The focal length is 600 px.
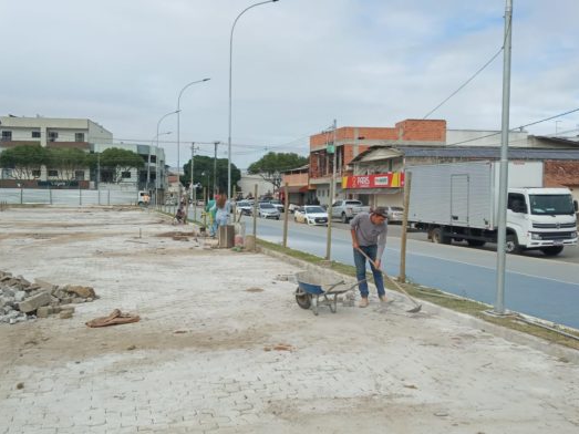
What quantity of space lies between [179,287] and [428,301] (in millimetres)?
4553

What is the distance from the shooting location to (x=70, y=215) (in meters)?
47.0

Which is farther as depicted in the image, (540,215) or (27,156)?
(27,156)

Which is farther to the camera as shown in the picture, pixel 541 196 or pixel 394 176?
pixel 394 176

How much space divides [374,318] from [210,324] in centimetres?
232

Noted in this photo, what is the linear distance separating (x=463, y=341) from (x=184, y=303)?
4335mm

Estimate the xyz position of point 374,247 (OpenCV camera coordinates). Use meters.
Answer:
(1.33, 0.47, 9.33)

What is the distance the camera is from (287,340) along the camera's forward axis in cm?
709

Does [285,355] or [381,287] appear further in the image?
[381,287]

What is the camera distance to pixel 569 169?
139 ft

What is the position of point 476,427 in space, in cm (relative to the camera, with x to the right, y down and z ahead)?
(140, 158, 448)

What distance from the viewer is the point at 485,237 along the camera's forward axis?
21161mm

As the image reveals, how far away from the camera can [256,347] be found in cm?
677

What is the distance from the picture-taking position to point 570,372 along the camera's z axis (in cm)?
593

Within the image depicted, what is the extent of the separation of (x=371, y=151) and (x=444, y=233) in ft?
97.7

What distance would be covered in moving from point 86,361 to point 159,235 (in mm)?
19777

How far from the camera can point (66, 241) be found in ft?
70.5

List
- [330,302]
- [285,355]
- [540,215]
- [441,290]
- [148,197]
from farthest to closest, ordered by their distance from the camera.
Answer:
[148,197] → [540,215] → [441,290] → [330,302] → [285,355]

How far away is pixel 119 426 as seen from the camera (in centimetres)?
442

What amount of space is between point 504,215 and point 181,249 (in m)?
12.5

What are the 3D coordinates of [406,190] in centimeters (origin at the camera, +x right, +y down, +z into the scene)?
(222, -49, 1136)

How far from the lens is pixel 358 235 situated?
9280 mm

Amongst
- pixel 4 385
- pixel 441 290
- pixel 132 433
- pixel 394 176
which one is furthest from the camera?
pixel 394 176
